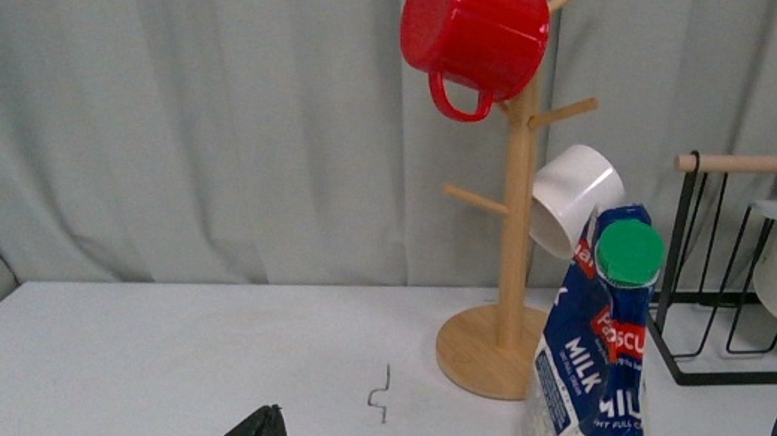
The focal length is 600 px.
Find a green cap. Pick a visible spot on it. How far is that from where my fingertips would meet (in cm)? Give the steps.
Where the fingertips would meet: pixel (515, 412), depth ≈ 10.2 cm
Green cap: pixel (631, 248), depth ≈ 27.9 cm
Ahead = object depth - fingertip depth = 27.9 - 10.2 = 17.7 cm
Right of the fingertips ≈ 7.0 cm
Down from the fingertips ≈ -3.9 cm
Total distance = √(ahead² + right² + down²) = √(17.7² + 7.0² + (-3.9)²) = 19.4 cm
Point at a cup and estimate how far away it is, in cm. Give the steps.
Location: (474, 27)
Edge pixels: (401, 20), (537, 67)
Span in pixels = √((537 - 401)² + (67 - 20)²) = 144 px
Physical span ≈ 9.0 cm
Distance from the camera = focal length · physical span / span in pixels = 600 · 9.0 / 144 = 37.5 cm
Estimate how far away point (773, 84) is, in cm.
49.6
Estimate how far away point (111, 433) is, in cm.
44.6
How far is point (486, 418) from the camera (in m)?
0.47
